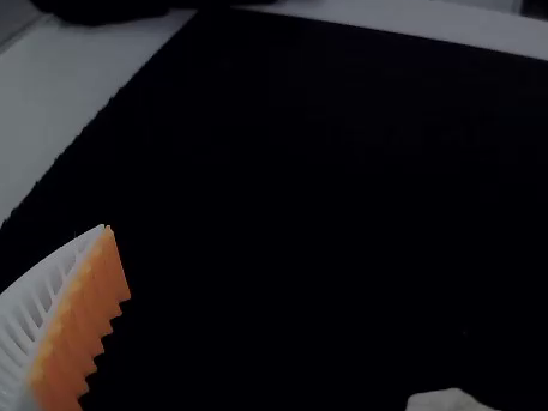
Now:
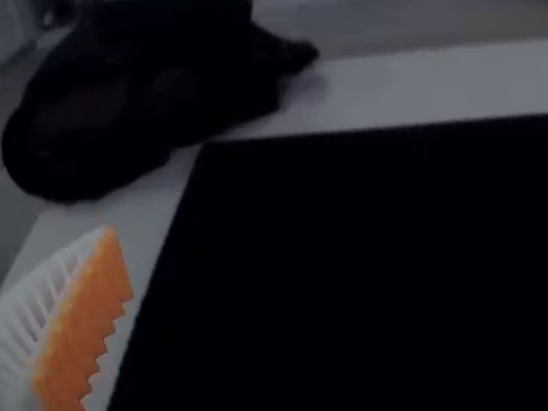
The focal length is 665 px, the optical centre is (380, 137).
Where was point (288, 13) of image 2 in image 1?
out of view
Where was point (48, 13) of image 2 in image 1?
out of view
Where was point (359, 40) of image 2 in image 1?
hidden
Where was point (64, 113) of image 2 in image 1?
out of view
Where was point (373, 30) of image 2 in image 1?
hidden
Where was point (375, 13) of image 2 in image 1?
hidden
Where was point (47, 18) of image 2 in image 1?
out of view
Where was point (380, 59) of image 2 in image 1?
out of view
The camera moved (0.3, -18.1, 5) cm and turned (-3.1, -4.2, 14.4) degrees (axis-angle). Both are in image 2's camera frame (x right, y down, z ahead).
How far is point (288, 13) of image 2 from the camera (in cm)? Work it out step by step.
Match in image 1: out of view, so can't triangulate
Estimated depth ≈ 350.3 cm
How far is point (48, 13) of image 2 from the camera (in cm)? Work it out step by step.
Match in image 1: out of view, so can't triangulate
Estimated depth ≈ 377.9 cm
